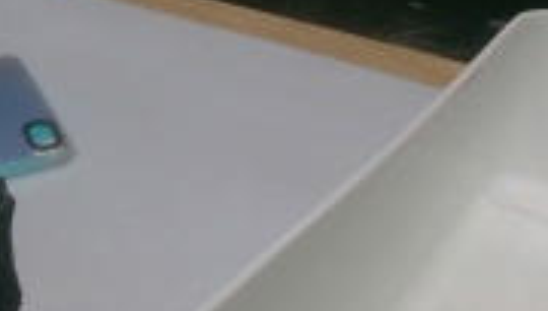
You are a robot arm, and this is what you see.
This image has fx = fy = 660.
How do the point at (336, 129) and the point at (500, 157) compare, which is closer to the camera? Use a full sentence.
Answer:
Between the point at (336, 129) and the point at (500, 157), the one that comes first in depth is the point at (500, 157).
Find how much deeper the point at (421, 35) is than the point at (439, 309) in this image. Use a full sentence.
Answer:
Relative to the point at (439, 309), the point at (421, 35) is further back by 1.816 m.
How far do you reckon the point at (421, 35) is from the point at (336, 129)? Use a full sentence.
Answer:
The point at (336, 129) lies at a distance from the point at (421, 35) of about 1.772 m.
Which is nearer to us in this shot, the point at (415, 208) or the point at (540, 260)? Use a full sentence.
Answer:
Checking the point at (415, 208) against the point at (540, 260), the one with less depth is the point at (415, 208).
Work out how far the point at (479, 184) is from the camera's viewpoint. Use a full sentence.
Answer:
Relative to the camera, the point at (479, 184) sits at a depth of 0.335 m.
